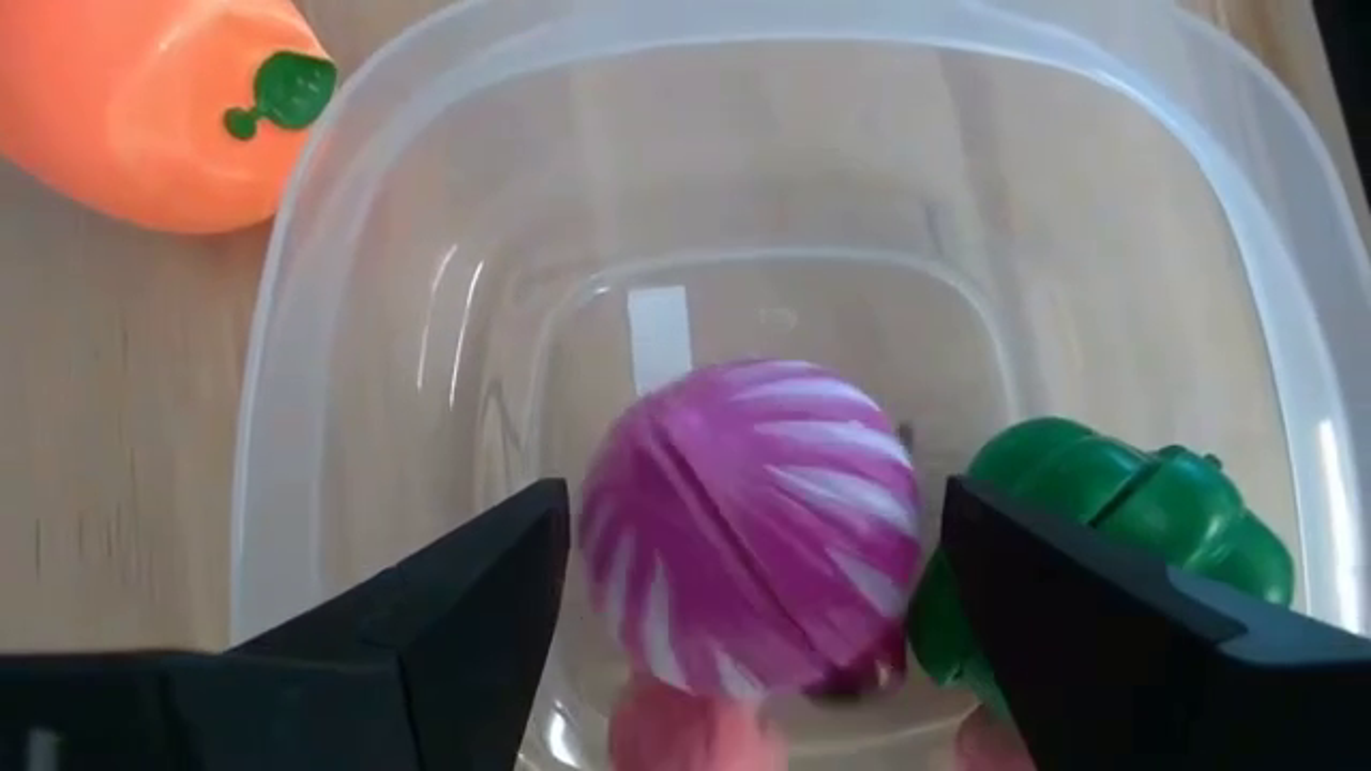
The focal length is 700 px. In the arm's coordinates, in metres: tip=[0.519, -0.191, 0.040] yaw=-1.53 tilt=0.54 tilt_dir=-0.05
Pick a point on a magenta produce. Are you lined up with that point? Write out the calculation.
Magenta produce: at (750, 525)
Going straight down, the gripper lands at: (770, 510)
Gap right in the picture ≈ -0.007 m
Gap up in the picture ≈ -0.002 m
Picture right, in the arm's axes = (cos(yaw), sin(yaw)) = (cos(-1.53), sin(-1.53)) = (0.041, -0.999)
Picture up, in the arm's axes = (-sin(yaw), cos(yaw)) = (0.999, 0.041)
Move = gap right · picture right + gap up · picture up = -0.007 · (0.041, -0.999) + (-0.002) · (0.999, 0.041) = (-0.002, 0.007) m
New position = tip + move = (0.519, -0.191) + (-0.002, 0.007) = (0.517, -0.184) m
Distance to move = √((-0.002)² + 0.007²) = 0.007 m
Lined up (within 0.02 m)? 0.007 < 0.02, so yes
